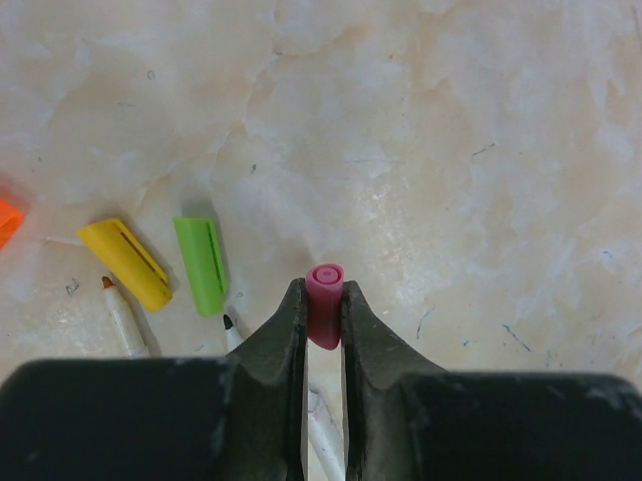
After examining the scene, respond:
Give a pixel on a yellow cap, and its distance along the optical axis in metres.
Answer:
[125,263], 0.150 metres

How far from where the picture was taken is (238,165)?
0.526ft

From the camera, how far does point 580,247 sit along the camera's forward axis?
0.200 m

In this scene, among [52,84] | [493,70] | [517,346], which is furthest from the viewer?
[517,346]

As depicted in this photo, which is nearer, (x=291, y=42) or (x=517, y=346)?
(x=291, y=42)

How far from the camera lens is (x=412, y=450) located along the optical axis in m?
0.034

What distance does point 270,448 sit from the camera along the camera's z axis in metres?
0.058

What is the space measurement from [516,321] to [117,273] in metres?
0.188

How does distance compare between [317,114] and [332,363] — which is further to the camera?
[332,363]

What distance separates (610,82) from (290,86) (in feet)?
0.502

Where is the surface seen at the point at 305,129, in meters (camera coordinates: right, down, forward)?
(-0.009, -0.046, 0.163)

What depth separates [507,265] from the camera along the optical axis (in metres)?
0.194

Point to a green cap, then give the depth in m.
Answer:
(202, 265), 0.156 m

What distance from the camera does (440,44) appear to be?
0.546 feet

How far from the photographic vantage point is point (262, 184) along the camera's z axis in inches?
6.45

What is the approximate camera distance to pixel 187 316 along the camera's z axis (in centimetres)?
16.8

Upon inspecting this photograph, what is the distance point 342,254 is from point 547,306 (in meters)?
0.115

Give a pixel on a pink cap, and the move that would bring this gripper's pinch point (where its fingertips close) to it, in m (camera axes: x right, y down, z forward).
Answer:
(325,283), offset (-0.001, -0.006, -0.027)

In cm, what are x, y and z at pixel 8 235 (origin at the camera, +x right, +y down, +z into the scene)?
(-12.1, -0.2, 14.8)

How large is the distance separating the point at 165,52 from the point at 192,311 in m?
0.104
